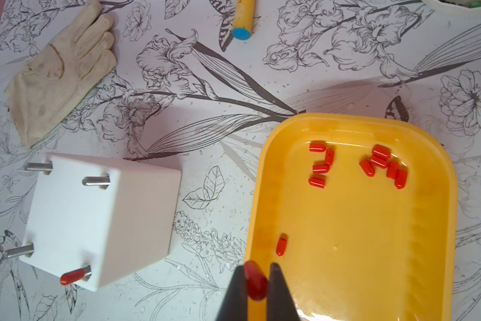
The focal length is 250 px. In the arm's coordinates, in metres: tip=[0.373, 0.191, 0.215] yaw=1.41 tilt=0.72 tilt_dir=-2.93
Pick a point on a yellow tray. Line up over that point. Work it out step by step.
Yellow tray: pixel (368, 266)
Spot straight below the gripper: (310, 221)
Gap right in the picture ≈ 0.058 m
Gap up in the picture ≈ -0.040 m
Picture right, in the arm's axes = (cos(yaw), sin(yaw)) = (cos(1.41), sin(1.41)) = (0.160, 0.987)
Picture up, in the arm's axes = (-sin(yaw), cos(yaw)) = (-0.987, 0.160)
Move = gap right × picture right + gap up × picture up = 0.058 × (0.160, 0.987) + (-0.040) × (-0.987, 0.160) = (0.049, 0.051) m
Goal = tip + move = (0.373, 0.191) + (0.049, 0.051) = (0.422, 0.242) m
Length of the move = √(0.049² + 0.051²) = 0.071 m
Already lined up (within 0.02 m)? 0.071 ≥ 0.02, so no
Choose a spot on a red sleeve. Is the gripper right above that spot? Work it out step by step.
Red sleeve: pixel (254, 286)
Spot straight below the gripper: (310, 221)
Gap right in the picture ≈ 0.001 m
Gap up in the picture ≈ 0.000 m
Picture right, in the arm's axes = (cos(yaw), sin(yaw)) = (cos(1.41), sin(1.41)) = (0.160, 0.987)
Picture up, in the arm's axes = (-sin(yaw), cos(yaw)) = (-0.987, 0.160)
Move = gap right × picture right + gap up × picture up = 0.001 × (0.160, 0.987) + 0.000 × (-0.987, 0.160) = (0.000, 0.001) m
Goal = tip + move = (0.373, 0.191) + (0.000, 0.001) = (0.373, 0.192) m
Length of the move = √(0.000² + 0.001²) = 0.001 m
Lined up (within 0.02 m)? 0.001 < 0.02, so yes
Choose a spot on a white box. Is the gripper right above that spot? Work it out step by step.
White box: pixel (106, 219)
Spot straight below the gripper: (310, 221)
Gap right in the picture ≈ -0.178 m
Gap up in the picture ≈ 0.006 m
Picture right, in the arm's axes = (cos(yaw), sin(yaw)) = (cos(1.41), sin(1.41)) = (0.160, 0.987)
Picture up, in the arm's axes = (-sin(yaw), cos(yaw)) = (-0.987, 0.160)
Move = gap right × picture right + gap up × picture up = -0.178 × (0.160, 0.987) + 0.006 × (-0.987, 0.160) = (-0.034, -0.175) m
Goal = tip + move = (0.373, 0.191) + (-0.034, -0.175) = (0.339, 0.016) m
Length of the move = √((-0.034)² + (-0.175)²) = 0.178 m
Lined up (within 0.02 m)? 0.178 ≥ 0.02, so no
